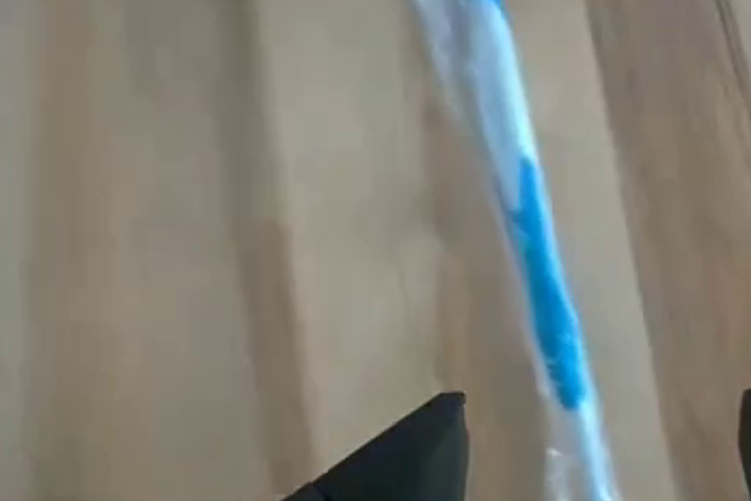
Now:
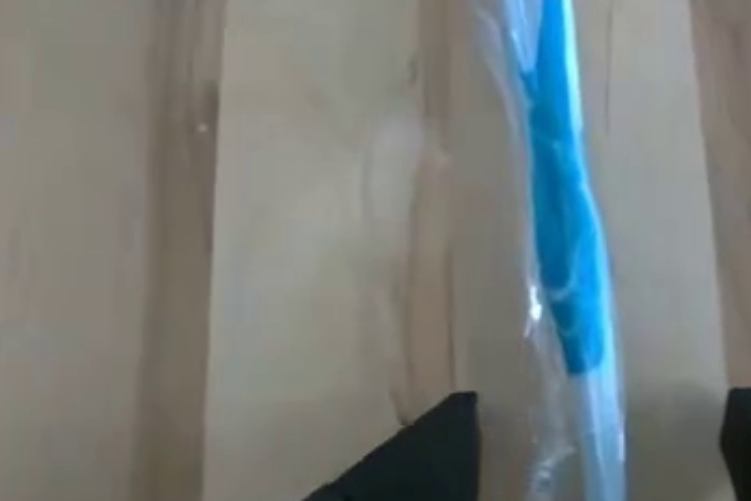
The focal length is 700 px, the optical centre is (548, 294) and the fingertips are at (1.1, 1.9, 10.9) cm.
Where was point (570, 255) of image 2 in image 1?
[558, 337]
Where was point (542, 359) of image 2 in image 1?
[547, 402]
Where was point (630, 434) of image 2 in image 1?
[608, 447]
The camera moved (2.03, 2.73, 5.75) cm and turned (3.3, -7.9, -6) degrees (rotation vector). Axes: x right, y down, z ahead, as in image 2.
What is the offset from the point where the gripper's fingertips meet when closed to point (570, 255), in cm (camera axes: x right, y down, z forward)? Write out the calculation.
In image 1: (558, 337)
Lens distortion: small
Corrected for the turn = (558, 337) rotated by (-3.3, 7.9, 6) degrees = (649, 384)
Shift in y = 384 - 255 = 129 px
Pixels from centre = 384 - 294 = 90 px
Depth = (focal length * move down - pixels from centre * move ahead) / shift = (700 * 2.73 - 90 * 5.75) / 129 = (1911 - 517.5) / 129 = 1393.5 / 129 = 10.8 cm
Right of the camera = (x - centre x) * depth / focal length = (570 - 548) * 10.8 / 700 = 0.3 cm
Down from the camera = (y - centre y) * depth / focal length = (255 - 294) * 10.8 / 700 = -0.6 cm
From the fingertips = (right, down, depth) - fingertips = (0.3, -0.6, 10.8) - (1.1, 1.9, 10.9) = (-0.8, -2.5, -0.1) cm
Is that point where the fingertips would close? no
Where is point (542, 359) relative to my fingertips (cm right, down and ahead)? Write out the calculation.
In image 1: (547, 402)
Lens distortion: small
Corrected for the turn = (547, 402) rotated by (-3.3, 7.9, 6) degrees = (631, 449)
Shift in y = 449 - 359 = 90 px
Pixels from centre = 449 - 294 = 155 px
Depth = (focal length * move down - pixels from centre * move ahead) / shift = (700 * 2.73 - 155 * 5.75) / 90 = (1911 - 891.25) / 90 = 1019.75 / 90 = 11.3 cm
Right of the camera = (x - centre x) * depth / focal length = (542 - 548) * 11.3 / 700 = -0.1 cm
Down from the camera = (y - centre y) * depth / focal length = (359 - 294) * 11.3 / 700 = 1.0 cm
From the fingertips = (right, down, depth) - fingertips = (-0.1, 1.0, 11.3) - (1.1, 1.9, 10.9) = (-1.2, -0.9, 0.4) cm
Is that point where the fingertips would close? maybe
